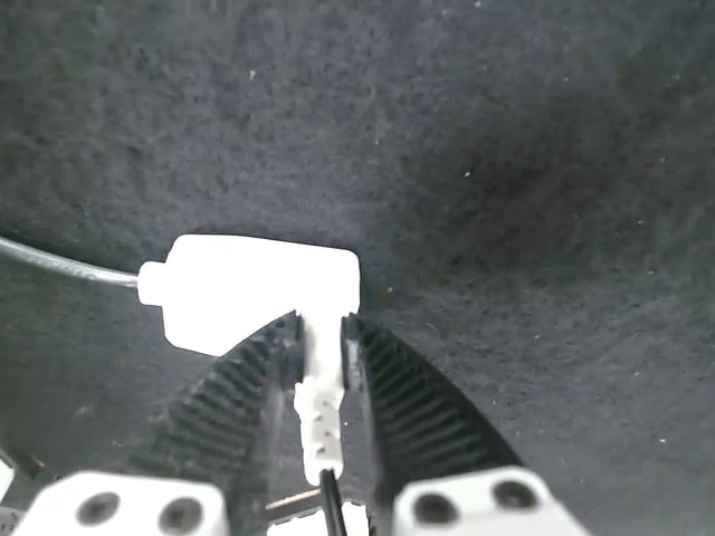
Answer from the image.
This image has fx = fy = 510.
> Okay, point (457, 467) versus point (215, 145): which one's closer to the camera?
point (457, 467)
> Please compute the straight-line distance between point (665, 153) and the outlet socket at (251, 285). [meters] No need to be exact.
0.10
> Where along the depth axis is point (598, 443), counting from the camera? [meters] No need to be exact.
0.19
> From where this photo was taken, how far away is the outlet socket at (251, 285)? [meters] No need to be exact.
0.14
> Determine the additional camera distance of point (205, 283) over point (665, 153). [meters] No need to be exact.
0.02
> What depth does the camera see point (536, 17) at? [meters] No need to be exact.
0.10
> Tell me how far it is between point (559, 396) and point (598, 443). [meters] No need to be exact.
0.04
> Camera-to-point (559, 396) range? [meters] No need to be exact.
0.17
